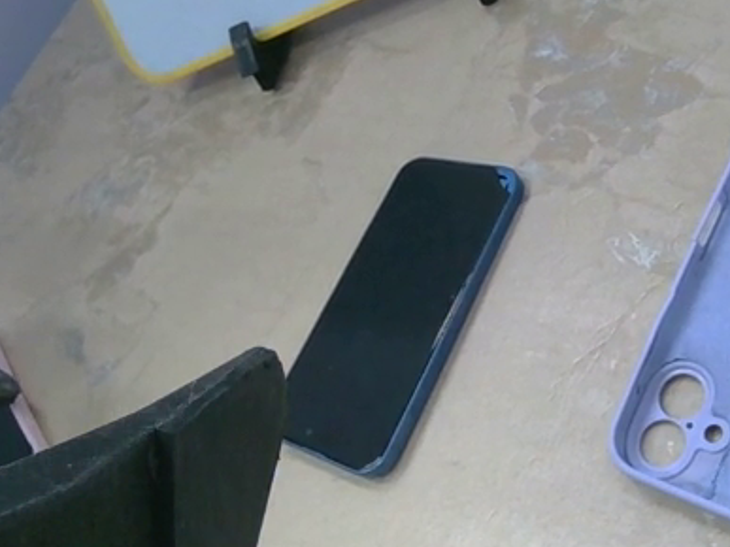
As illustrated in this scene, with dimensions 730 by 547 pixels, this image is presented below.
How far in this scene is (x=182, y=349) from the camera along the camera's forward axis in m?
0.45

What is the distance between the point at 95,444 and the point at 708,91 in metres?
0.29

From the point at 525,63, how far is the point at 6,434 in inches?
13.25

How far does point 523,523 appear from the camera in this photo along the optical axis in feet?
0.93

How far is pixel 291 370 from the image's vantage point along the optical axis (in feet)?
1.23

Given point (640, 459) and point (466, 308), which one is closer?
point (640, 459)

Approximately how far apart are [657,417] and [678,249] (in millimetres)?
68

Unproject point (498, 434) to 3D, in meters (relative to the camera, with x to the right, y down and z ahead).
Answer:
(0.051, 0.061, 0.306)

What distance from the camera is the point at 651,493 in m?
0.26

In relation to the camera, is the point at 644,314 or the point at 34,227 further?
the point at 34,227

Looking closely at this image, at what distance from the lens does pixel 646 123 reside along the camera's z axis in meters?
0.33

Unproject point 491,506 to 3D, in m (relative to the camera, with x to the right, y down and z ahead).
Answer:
(0.046, 0.085, 0.294)

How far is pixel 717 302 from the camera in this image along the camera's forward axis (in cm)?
27.0

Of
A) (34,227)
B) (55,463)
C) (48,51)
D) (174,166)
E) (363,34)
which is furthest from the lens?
(48,51)

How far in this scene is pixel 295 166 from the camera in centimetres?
46.8

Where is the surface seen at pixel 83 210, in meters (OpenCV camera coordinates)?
(-0.179, -0.041, 0.583)

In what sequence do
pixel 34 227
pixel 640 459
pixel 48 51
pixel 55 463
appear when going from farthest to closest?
pixel 48 51 → pixel 34 227 → pixel 640 459 → pixel 55 463

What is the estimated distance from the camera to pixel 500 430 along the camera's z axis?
12.07 inches

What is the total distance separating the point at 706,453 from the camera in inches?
9.80

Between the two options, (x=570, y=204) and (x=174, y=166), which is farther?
(x=174, y=166)

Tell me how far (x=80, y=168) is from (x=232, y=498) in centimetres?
52.7

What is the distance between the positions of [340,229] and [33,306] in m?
0.24

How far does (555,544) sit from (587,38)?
9.28 inches
